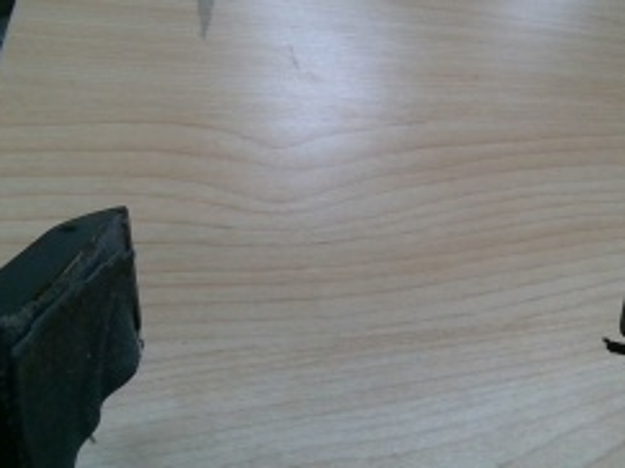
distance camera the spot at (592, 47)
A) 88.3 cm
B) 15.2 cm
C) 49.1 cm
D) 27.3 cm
D) 27.3 cm
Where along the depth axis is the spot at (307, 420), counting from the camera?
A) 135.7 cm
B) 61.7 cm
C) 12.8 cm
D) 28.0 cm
C) 12.8 cm
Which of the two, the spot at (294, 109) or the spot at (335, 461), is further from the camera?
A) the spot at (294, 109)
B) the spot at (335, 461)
A) the spot at (294, 109)
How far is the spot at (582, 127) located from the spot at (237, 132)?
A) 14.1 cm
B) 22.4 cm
A) 14.1 cm
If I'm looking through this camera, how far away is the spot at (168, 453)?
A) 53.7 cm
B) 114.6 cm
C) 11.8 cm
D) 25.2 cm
C) 11.8 cm
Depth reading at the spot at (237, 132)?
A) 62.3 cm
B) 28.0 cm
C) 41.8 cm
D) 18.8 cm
D) 18.8 cm
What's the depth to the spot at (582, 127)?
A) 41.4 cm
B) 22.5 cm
B) 22.5 cm
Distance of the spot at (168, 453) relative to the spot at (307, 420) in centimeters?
3.1 cm
